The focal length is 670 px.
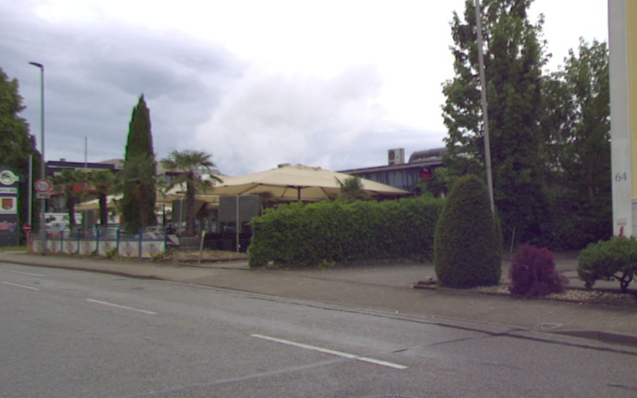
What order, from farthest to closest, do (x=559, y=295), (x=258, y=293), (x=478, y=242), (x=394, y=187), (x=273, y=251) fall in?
(x=394, y=187) → (x=273, y=251) → (x=258, y=293) → (x=478, y=242) → (x=559, y=295)

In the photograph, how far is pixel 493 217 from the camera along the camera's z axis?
13.5 m

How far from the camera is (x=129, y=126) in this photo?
30826mm

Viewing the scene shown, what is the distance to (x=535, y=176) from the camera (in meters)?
26.3

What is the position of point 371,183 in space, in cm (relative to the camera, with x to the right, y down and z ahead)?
(269, -72, 3283)

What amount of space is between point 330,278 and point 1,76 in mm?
62596

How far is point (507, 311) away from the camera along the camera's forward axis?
11.3 meters

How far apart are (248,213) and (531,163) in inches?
447

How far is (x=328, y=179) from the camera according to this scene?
3020 cm

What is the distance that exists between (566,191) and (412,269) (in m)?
16.6

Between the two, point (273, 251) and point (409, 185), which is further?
point (409, 185)

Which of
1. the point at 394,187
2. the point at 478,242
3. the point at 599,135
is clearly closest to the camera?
the point at 478,242

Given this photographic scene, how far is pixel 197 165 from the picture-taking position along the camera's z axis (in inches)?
1007

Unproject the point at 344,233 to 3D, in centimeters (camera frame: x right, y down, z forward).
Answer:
(89, 106, 2125)

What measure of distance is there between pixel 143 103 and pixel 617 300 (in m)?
24.3

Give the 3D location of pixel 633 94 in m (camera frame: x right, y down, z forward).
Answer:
(11.16, -3.61, 22.24)

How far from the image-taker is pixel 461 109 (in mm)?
26303

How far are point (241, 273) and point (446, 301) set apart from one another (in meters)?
8.79

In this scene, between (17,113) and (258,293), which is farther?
(17,113)

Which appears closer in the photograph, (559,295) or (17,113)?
(559,295)

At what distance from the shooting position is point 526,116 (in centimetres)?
2548

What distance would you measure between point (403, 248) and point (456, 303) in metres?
10.4

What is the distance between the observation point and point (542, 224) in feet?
93.2
